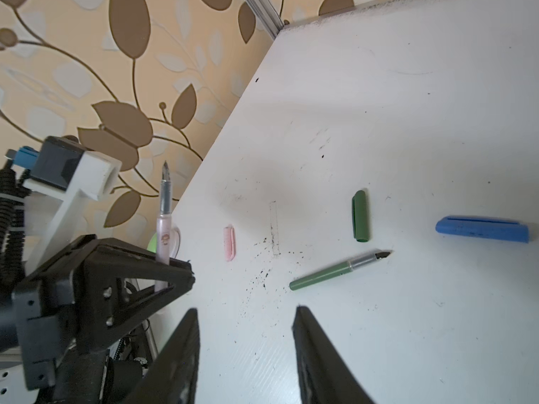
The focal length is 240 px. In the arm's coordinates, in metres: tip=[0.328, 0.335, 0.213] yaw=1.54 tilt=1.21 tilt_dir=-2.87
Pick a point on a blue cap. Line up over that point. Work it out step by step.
Blue cap: at (493, 228)
Spot straight below the gripper: (380, 351)
Error right in the image ≈ 0.119 m
Error up in the image ≈ 0.075 m
Image right, in the arm's axes = (cos(yaw), sin(yaw)) = (cos(1.54), sin(1.54)) = (0.031, 1.000)
Image up, in the arm's axes = (-sin(yaw), cos(yaw)) = (-1.000, 0.031)
Move = error right × image right + error up × image up = 0.119 × (0.031, 1.000) + 0.075 × (-1.000, 0.031) = (-0.071, 0.121) m
Target = tip + move = (0.328, 0.335) + (-0.071, 0.121) = (0.257, 0.456) m
Distance to move = √((-0.071)² + 0.121²) = 0.140 m
Lined up before the move (within 0.02 m)? 0.140 ≥ 0.02, so no
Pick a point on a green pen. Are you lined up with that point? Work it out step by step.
Green pen: at (346, 267)
Spot straight below the gripper: (380, 351)
Error right in the image ≈ -0.009 m
Error up in the image ≈ 0.074 m
Image right, in the arm's axes = (cos(yaw), sin(yaw)) = (cos(1.54), sin(1.54)) = (0.031, 1.000)
Image up, in the arm's axes = (-sin(yaw), cos(yaw)) = (-1.000, 0.031)
Move = error right × image right + error up × image up = -0.009 × (0.031, 1.000) + 0.074 × (-1.000, 0.031) = (-0.074, -0.007) m
Target = tip + move = (0.328, 0.335) + (-0.074, -0.007) = (0.254, 0.328) m
Distance to move = √((-0.074)² + (-0.007)²) = 0.074 m
Lined up (within 0.02 m)? 0.074 ≥ 0.02, so no
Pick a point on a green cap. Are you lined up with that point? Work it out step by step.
Green cap: at (360, 213)
Spot straight below the gripper: (380, 351)
Error right in the image ≈ 0.022 m, after correcting for the viewing angle (in raw pixels, the point is left of the landing spot)
Error up in the image ≈ 0.126 m
Image right, in the arm's axes = (cos(yaw), sin(yaw)) = (cos(1.54), sin(1.54)) = (0.031, 1.000)
Image up, in the arm's axes = (-sin(yaw), cos(yaw)) = (-1.000, 0.031)
Move = error right × image right + error up × image up = 0.022 × (0.031, 1.000) + 0.126 × (-1.000, 0.031) = (-0.125, 0.026) m
Target = tip + move = (0.328, 0.335) + (-0.125, 0.026) = (0.203, 0.361) m
Distance to move = √((-0.125)² + 0.026²) = 0.128 m
Lined up (within 0.02 m)? 0.128 ≥ 0.02, so no
